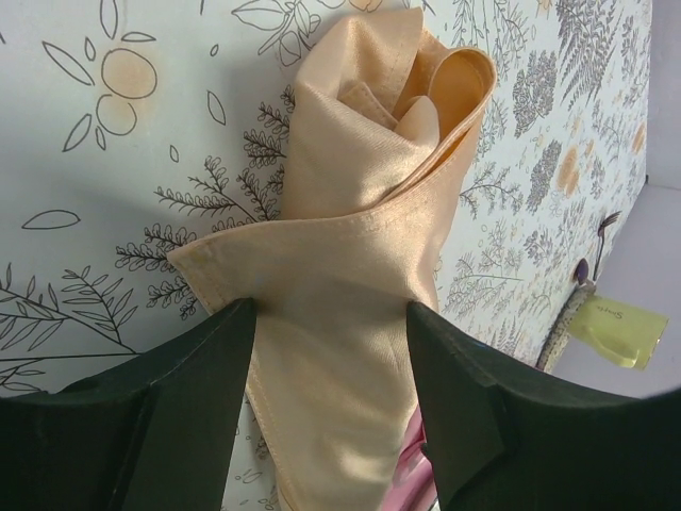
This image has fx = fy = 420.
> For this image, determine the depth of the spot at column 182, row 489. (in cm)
Maybe 8.3 cm.
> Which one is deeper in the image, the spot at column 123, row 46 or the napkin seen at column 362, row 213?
The napkin seen at column 362, row 213 is the more distant one.
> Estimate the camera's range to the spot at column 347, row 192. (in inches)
4.9 in, roughly.
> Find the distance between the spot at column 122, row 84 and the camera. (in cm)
I'd estimate 9.8 cm.
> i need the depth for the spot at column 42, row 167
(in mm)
Estimated at 92 mm.
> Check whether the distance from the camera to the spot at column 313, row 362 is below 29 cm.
Yes.
